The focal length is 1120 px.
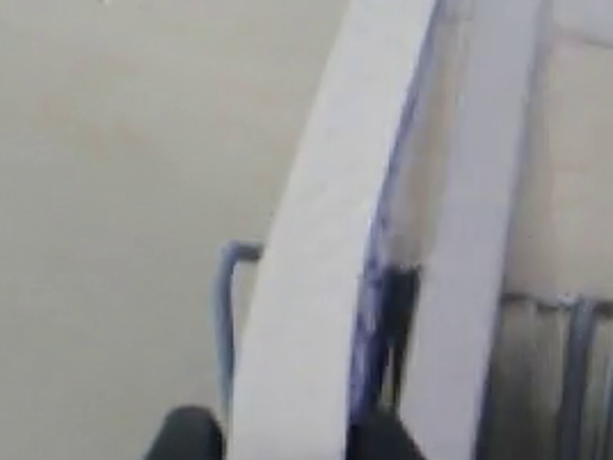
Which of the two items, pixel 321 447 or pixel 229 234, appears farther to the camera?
pixel 229 234

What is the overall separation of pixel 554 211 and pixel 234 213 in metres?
0.12

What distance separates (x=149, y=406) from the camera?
383 mm

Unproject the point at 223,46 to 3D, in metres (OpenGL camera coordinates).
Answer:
(-0.034, 0.075, -0.458)

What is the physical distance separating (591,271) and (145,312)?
6.12 inches

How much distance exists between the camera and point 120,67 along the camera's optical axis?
0.46 meters

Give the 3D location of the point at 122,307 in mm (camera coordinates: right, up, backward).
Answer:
(-66, -28, -404)

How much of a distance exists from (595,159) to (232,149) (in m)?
0.14

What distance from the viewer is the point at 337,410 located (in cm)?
10.4

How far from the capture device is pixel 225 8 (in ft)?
1.54

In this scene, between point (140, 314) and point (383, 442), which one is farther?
point (140, 314)

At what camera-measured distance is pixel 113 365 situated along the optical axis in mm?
393

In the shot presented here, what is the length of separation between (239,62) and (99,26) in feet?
0.23

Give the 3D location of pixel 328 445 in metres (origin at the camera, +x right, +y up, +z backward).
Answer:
(0.002, -0.019, -0.103)

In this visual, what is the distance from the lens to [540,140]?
1.344ft

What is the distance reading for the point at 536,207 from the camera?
39.5 cm

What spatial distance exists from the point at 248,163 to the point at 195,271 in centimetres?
4.8

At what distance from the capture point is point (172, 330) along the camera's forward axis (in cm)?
39.6

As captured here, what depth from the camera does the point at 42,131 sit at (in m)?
0.45
